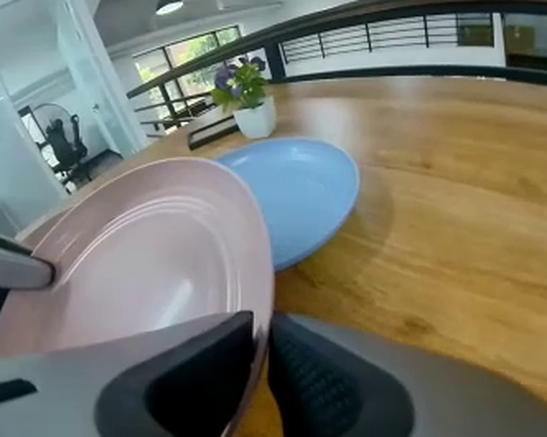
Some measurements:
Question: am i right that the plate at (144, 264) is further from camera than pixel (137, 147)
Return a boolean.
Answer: false

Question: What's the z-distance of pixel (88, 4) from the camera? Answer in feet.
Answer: From the look of it, pixel (88, 4) is 5 ft from the camera.

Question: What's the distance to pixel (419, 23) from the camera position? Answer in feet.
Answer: The z-distance from the camera to pixel (419, 23) is 13 ft.

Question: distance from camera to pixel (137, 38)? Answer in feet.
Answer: Measured from the camera, pixel (137, 38) is 12 ft away.

